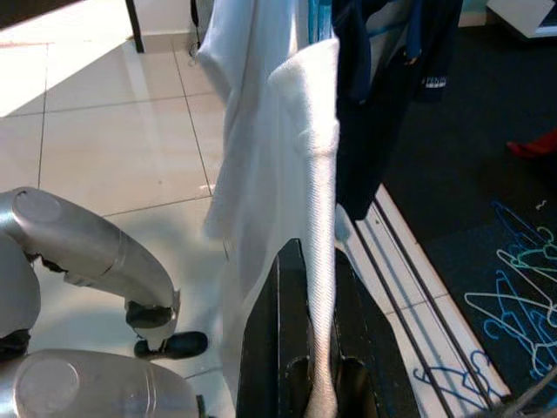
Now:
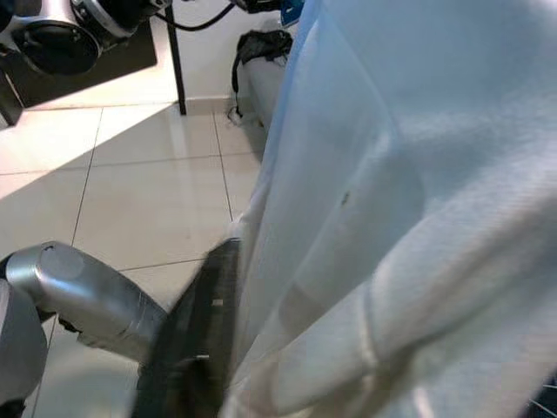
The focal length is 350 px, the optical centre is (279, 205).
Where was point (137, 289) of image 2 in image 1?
[117, 229]
